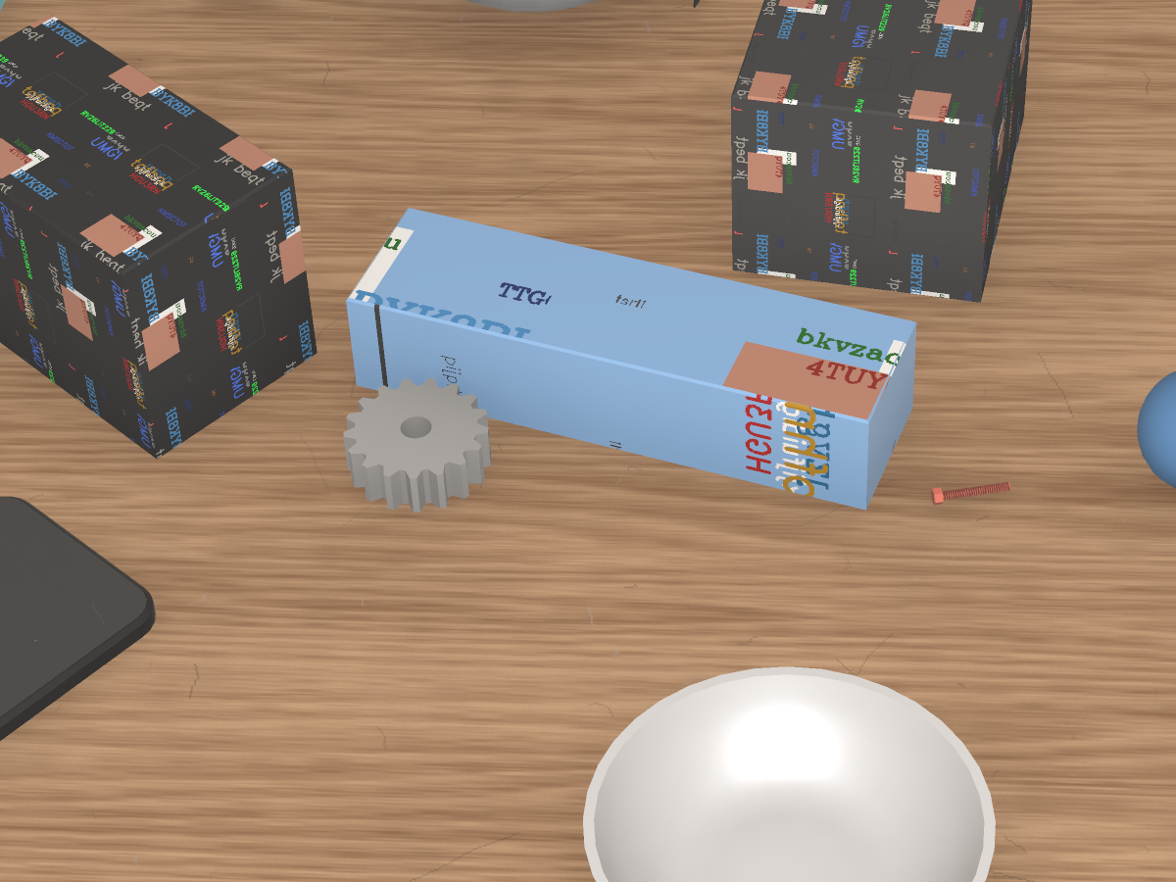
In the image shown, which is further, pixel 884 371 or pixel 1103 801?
pixel 884 371

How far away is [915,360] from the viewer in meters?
1.01

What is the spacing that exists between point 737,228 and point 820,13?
7.6 cm

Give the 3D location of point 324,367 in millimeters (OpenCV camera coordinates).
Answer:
(-87, -24, 1015)

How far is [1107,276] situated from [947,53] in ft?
0.32

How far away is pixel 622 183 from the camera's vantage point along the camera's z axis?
42.43 inches

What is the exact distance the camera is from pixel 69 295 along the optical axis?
0.97 metres

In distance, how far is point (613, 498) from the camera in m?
0.97

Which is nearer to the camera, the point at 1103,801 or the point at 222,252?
the point at 1103,801

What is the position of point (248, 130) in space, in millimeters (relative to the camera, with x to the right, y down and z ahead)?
(-122, -111, 1108)

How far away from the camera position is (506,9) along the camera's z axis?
3.716ft

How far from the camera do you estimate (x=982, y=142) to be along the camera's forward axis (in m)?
0.98

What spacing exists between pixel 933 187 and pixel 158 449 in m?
0.26

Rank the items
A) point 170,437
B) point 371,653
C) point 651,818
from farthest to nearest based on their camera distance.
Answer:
1. point 170,437
2. point 371,653
3. point 651,818

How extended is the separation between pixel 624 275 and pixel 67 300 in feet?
0.58

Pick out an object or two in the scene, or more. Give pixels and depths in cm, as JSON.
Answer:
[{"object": "gear", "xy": [417, 445], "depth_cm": 96.5}]

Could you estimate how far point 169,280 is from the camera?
0.95 meters

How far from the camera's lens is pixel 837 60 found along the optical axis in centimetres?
100.1
